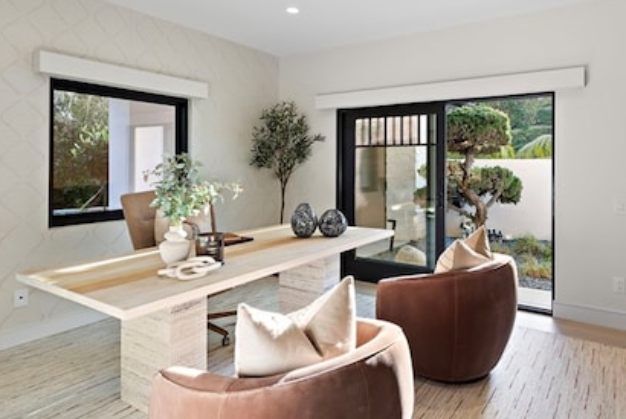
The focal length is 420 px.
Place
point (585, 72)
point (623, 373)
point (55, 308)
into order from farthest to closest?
point (55, 308)
point (585, 72)
point (623, 373)

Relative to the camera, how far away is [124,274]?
7.48 feet

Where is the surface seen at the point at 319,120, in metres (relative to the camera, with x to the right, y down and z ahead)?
(0.10, -1.01, 4.65)

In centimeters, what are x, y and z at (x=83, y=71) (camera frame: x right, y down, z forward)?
(-166, -104, 334)

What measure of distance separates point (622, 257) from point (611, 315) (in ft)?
1.48

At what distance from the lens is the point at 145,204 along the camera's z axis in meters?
3.22

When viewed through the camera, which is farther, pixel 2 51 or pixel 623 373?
pixel 2 51

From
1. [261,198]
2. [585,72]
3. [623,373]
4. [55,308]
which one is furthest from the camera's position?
[261,198]

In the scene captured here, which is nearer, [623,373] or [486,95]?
[623,373]

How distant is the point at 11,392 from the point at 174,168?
1.52 metres

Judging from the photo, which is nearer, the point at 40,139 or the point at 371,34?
the point at 40,139

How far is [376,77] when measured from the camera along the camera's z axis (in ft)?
13.6

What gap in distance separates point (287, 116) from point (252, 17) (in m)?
1.22

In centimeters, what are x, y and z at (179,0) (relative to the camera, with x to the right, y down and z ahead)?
(-103, -165, 336)

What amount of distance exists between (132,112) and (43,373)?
2.09 m

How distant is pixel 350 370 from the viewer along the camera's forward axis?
1.20 m

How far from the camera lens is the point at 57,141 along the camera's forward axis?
3.47 m

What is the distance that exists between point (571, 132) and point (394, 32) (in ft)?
6.20

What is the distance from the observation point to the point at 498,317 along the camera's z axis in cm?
222

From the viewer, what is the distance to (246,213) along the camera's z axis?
4.75 meters

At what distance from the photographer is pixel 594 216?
296cm

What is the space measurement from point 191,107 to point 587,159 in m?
3.54

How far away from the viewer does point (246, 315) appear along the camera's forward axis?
1.32 meters
